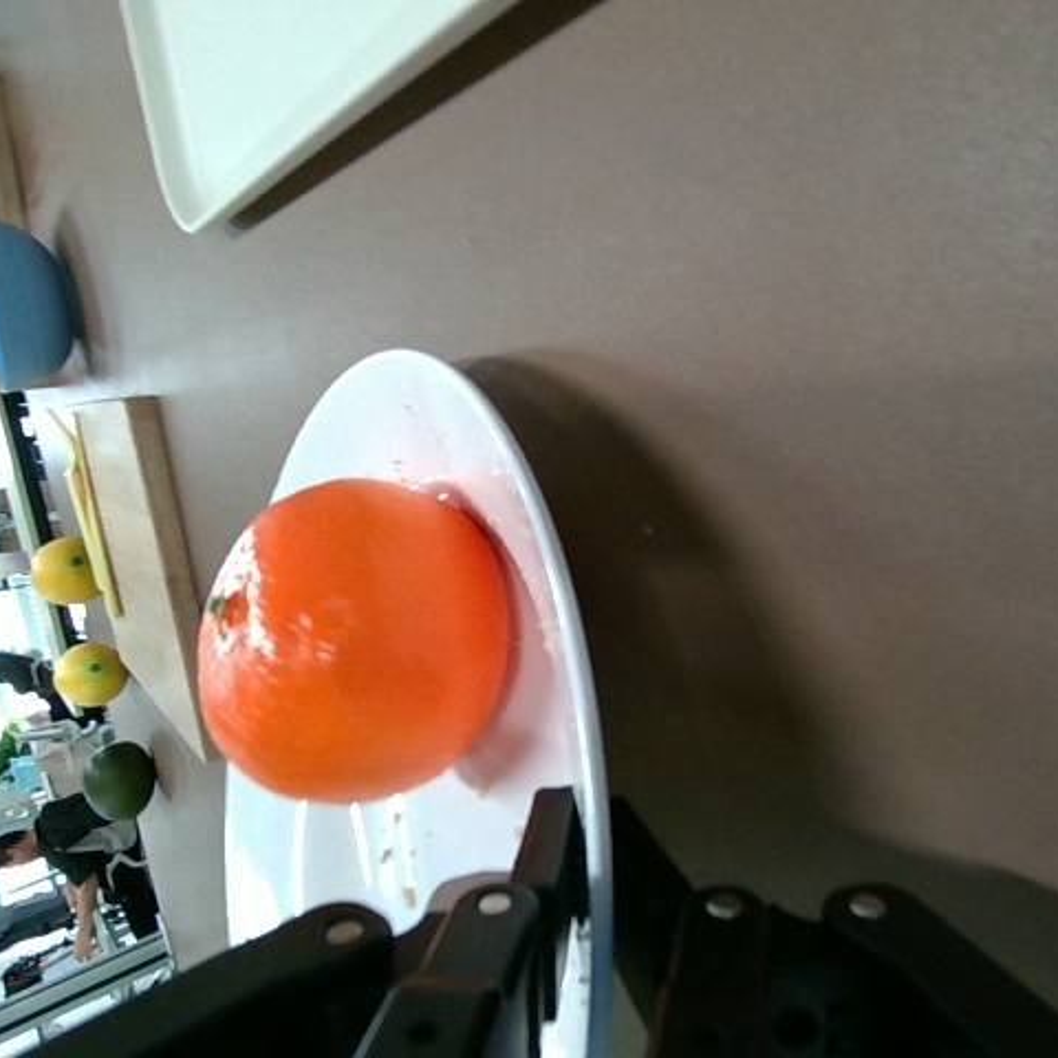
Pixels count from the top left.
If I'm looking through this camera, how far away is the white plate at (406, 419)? The white plate at (406, 419) sits about 0.211 meters away.
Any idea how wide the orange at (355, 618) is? It measures about 0.069 meters.
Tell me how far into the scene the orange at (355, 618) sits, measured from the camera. That's 0.181 meters.
